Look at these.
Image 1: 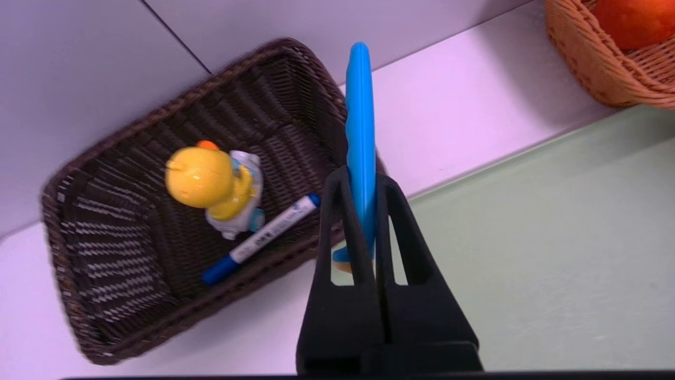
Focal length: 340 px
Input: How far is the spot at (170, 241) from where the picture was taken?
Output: 39.8 centimetres
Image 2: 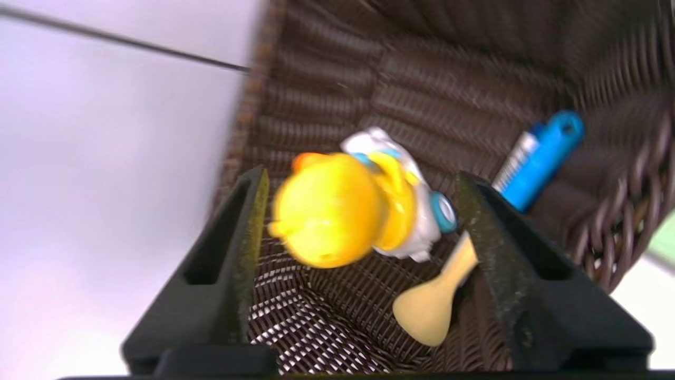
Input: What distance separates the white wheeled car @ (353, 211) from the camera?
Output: 16.1 centimetres
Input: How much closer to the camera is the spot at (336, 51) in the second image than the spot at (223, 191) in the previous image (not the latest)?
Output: 7.6 centimetres
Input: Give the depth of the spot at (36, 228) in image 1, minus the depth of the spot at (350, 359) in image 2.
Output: 20.0 centimetres
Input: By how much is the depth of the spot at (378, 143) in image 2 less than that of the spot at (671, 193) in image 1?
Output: 8.5 centimetres
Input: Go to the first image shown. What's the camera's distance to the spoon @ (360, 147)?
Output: 10.2 centimetres
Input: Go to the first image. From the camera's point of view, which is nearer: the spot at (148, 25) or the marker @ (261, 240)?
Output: the spot at (148, 25)
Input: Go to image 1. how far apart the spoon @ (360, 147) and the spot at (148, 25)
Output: 25.3 centimetres
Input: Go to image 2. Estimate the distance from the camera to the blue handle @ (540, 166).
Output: 18.3 centimetres
